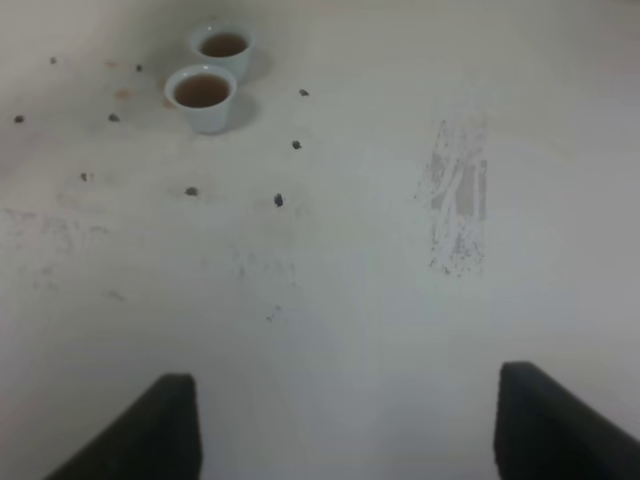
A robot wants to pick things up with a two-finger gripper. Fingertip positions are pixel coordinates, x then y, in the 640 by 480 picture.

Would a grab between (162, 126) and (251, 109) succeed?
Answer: Yes

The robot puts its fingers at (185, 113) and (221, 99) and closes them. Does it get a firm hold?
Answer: No

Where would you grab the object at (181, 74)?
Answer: [[160, 117], [250, 103]]

